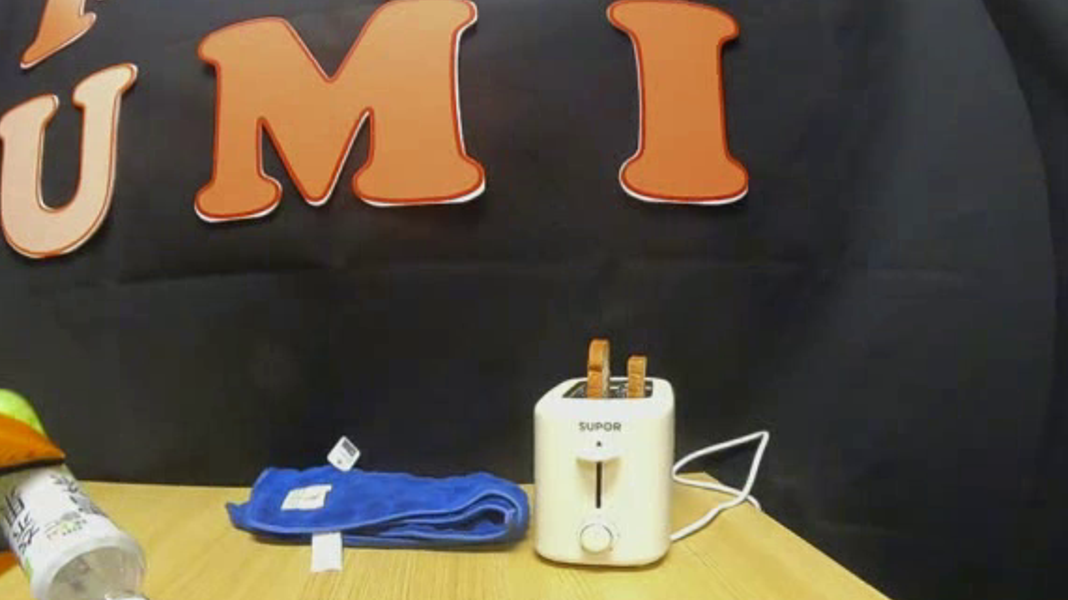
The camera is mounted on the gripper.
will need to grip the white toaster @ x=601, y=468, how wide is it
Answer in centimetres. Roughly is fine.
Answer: 11 cm
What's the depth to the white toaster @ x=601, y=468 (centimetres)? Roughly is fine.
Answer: Somewhere near 46 cm.
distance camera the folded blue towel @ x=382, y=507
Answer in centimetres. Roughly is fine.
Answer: Somewhere near 60 cm.
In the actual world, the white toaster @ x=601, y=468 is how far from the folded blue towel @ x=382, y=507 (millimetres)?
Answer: It's about 245 mm.
